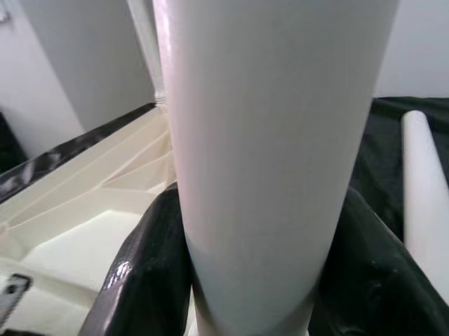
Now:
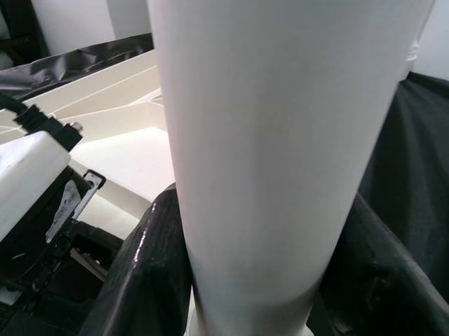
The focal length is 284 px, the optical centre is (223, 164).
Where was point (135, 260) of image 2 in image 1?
on the gripper
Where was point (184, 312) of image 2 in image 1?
on the gripper
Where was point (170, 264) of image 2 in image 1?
on the gripper
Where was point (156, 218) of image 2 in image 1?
on the gripper
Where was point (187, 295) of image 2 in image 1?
on the gripper
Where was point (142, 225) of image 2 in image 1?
on the gripper
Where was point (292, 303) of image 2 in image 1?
on the gripper
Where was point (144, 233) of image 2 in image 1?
on the gripper
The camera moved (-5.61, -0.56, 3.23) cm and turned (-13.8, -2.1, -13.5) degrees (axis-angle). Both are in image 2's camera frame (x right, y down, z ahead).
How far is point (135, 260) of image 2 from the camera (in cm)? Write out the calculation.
In image 1: it moves with the camera, so can't triangulate
Depth by eye ≈ 5.5 cm
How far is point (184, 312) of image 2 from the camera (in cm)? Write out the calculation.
In image 1: it moves with the camera, so can't triangulate
Depth by eye ≈ 6.3 cm
